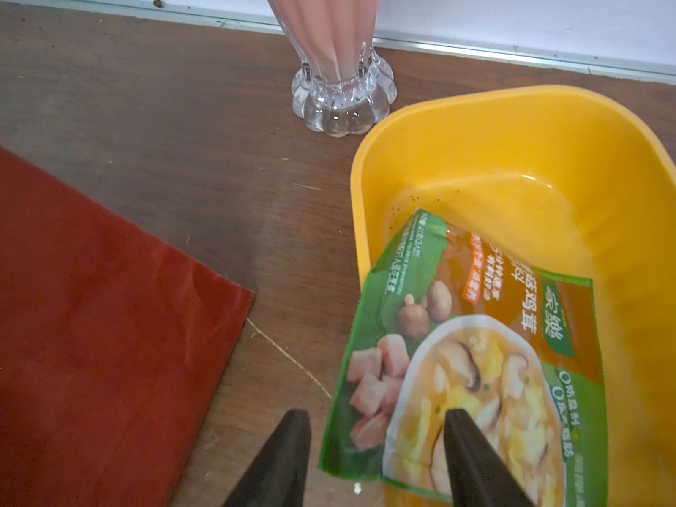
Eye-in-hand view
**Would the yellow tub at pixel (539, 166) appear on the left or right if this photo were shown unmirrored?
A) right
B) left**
A

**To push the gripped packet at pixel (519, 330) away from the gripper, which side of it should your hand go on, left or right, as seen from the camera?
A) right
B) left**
B

